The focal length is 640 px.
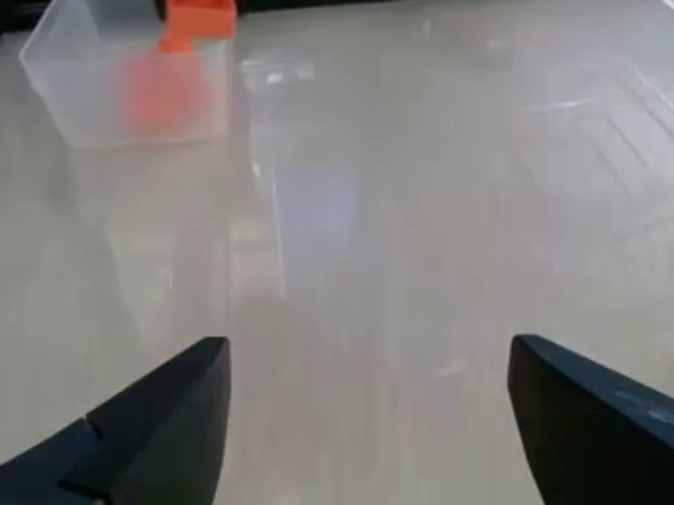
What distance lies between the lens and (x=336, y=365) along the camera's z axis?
0.29 m

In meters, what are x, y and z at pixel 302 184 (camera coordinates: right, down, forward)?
(-0.021, -0.041, 0.394)

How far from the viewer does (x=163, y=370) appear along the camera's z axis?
9.0 centimetres

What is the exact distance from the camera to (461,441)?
264mm

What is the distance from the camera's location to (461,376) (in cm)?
28.7

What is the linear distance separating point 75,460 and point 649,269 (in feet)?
1.08

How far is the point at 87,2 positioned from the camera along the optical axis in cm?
51.1

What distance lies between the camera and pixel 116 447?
0.07m

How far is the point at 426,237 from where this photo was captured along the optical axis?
0.36 metres

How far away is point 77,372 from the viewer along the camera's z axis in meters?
0.29

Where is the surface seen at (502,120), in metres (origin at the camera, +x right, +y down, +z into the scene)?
(0.113, -0.091, 0.441)

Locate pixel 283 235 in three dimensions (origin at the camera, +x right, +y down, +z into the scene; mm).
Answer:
(-30, -9, 361)

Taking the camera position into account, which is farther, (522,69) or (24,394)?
(522,69)

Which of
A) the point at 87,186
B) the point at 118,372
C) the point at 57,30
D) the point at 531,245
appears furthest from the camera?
the point at 57,30

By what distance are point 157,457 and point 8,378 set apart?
26.0 centimetres

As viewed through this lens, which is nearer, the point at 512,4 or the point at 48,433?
the point at 48,433

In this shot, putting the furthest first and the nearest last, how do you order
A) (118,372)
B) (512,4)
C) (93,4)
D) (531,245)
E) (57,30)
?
(512,4) > (93,4) > (57,30) > (531,245) > (118,372)

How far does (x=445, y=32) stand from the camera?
0.55 meters

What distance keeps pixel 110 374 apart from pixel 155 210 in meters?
0.12

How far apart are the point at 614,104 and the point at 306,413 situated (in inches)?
12.69

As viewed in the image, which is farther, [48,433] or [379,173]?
[379,173]

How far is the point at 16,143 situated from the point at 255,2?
0.26 metres

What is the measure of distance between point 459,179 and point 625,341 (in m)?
0.14
